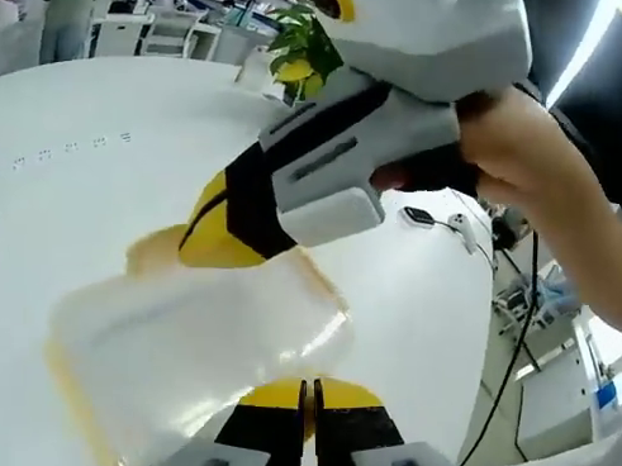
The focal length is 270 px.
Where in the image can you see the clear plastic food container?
(204,350)

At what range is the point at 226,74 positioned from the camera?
74.9cm

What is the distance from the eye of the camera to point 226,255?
0.324 ft

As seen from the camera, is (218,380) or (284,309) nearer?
(218,380)

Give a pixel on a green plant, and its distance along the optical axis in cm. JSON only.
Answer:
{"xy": [305, 52], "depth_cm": 39.7}

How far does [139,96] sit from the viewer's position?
0.40 metres

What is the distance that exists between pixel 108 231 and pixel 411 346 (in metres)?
0.36

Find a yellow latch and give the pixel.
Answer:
(74, 399)

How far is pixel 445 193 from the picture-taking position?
98.7 centimetres

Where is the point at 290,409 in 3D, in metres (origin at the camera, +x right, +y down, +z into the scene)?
(-0.007, 0.060, 0.077)

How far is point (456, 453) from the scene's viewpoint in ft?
0.65

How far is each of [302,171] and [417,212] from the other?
56.2 centimetres

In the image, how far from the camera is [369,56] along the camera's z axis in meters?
0.08

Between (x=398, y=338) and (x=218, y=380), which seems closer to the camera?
(x=218, y=380)

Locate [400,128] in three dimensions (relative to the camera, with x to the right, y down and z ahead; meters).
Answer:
(0.025, -0.030, 0.069)

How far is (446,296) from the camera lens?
41.9 cm

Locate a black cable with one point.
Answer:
(517,351)

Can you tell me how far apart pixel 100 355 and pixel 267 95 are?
794 millimetres

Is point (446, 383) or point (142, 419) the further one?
point (446, 383)

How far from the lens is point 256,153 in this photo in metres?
0.13

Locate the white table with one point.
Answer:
(24, 219)

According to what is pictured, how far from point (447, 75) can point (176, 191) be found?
298 mm
